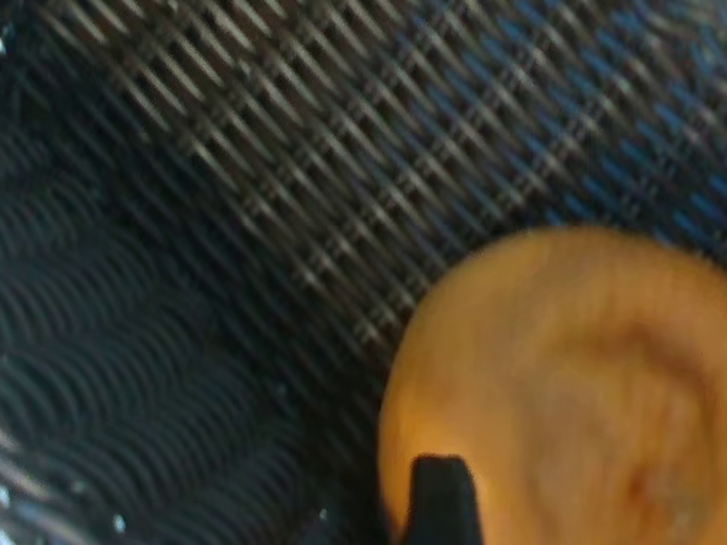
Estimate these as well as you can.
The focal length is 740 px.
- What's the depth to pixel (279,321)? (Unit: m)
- Approximately 0.190 m.
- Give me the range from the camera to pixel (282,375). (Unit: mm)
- Approximately 190 mm.
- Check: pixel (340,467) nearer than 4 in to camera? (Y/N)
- N.
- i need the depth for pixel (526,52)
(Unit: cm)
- Approximately 18.9 cm.
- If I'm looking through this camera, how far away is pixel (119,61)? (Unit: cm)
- Approximately 19.6 cm.
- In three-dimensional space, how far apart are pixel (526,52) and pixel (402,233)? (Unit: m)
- Approximately 0.055 m.
